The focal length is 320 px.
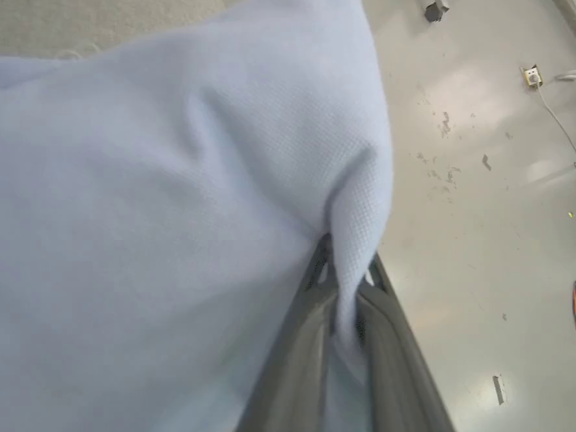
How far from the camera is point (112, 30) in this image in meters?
0.208

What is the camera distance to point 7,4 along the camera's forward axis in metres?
0.180

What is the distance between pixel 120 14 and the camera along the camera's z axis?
0.213 meters

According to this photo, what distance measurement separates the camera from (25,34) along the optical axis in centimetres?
18.1

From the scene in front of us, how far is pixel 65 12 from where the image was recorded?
196 millimetres

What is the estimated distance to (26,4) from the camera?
7.29 inches

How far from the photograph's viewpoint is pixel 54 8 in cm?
19.2
